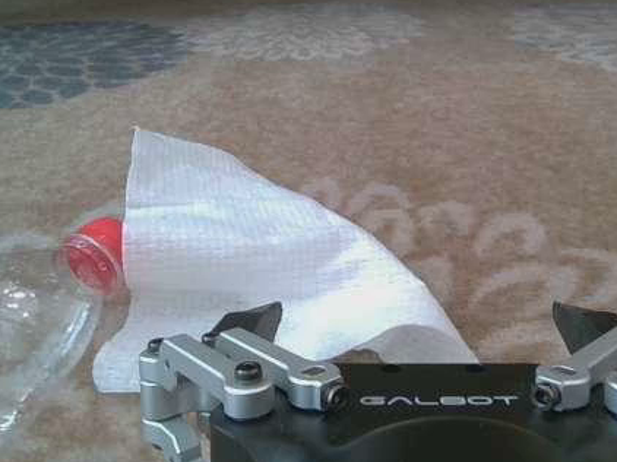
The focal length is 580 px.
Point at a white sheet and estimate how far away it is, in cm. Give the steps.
Location: (253, 258)
Endpoints: (124, 261), (447, 317)
Size in pixels = √((447 − 124)² + (317 − 261)²) = 328 px
True size ≈ 14.8 cm
Distance from the camera = focal length × true size ÷ size in pixels = 580 × 14.8 ÷ 328 = 26.2 cm
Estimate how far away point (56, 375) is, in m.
0.234
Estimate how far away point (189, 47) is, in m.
0.692
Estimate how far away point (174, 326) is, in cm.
25.4
